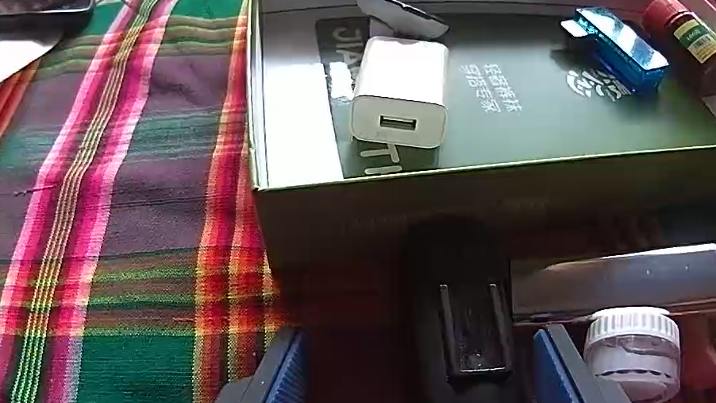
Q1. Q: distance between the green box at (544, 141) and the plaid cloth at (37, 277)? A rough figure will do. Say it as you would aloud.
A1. Nineteen centimetres.

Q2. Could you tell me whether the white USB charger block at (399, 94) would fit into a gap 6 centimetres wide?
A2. Yes.

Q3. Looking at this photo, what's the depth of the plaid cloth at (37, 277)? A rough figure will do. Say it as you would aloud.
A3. Thirteen centimetres.

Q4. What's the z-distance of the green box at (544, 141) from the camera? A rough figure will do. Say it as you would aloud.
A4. Nineteen centimetres.

